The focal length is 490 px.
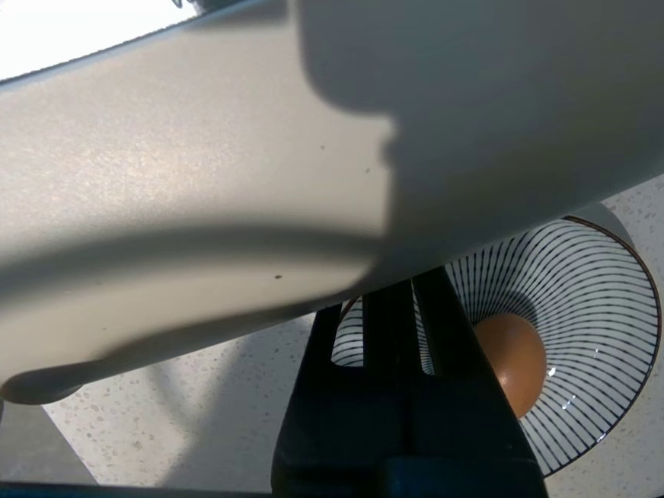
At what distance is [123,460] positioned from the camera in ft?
0.905

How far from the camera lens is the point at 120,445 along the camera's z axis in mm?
271

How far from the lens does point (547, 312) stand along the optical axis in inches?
10.21

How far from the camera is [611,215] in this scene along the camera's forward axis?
0.251m

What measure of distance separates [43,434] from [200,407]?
3.152ft

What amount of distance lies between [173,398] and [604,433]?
238 mm

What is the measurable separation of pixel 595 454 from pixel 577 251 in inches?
6.71

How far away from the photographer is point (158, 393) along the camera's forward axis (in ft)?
0.860

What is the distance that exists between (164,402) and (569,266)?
223 millimetres

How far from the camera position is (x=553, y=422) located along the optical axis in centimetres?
28.3

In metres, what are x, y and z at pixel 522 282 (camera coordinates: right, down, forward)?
(0.097, 0.017, 0.249)

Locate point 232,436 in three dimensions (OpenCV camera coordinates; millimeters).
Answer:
(-57, 107, 280)

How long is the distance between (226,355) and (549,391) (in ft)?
0.603

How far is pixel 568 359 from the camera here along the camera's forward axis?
10.77 inches

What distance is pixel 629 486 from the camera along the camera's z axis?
34.7cm

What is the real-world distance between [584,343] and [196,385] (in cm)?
21.2

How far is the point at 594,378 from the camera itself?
0.275 m

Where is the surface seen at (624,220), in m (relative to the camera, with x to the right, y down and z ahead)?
(0.151, -0.015, 0.253)
